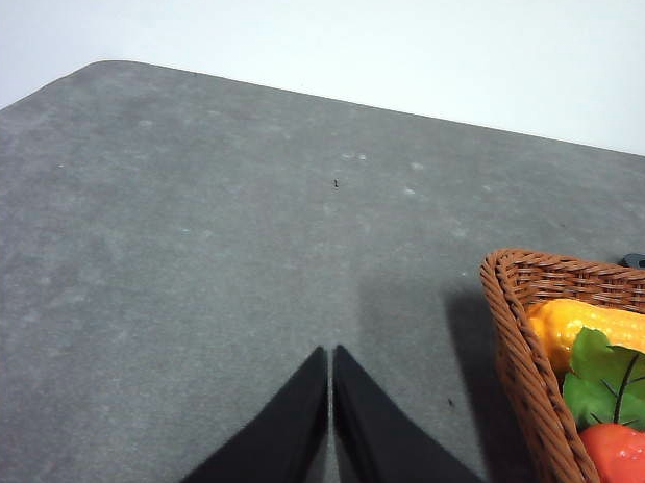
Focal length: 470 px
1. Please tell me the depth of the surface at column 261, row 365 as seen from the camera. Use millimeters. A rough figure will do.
around 273 millimeters
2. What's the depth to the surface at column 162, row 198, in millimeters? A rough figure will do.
around 405 millimeters
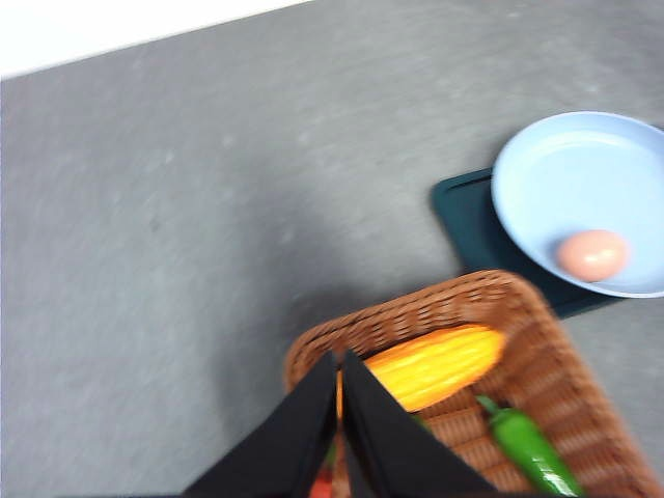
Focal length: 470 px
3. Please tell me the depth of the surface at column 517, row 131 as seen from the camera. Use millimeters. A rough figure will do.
around 525 millimeters
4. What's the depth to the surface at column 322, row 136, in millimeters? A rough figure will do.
around 529 millimeters
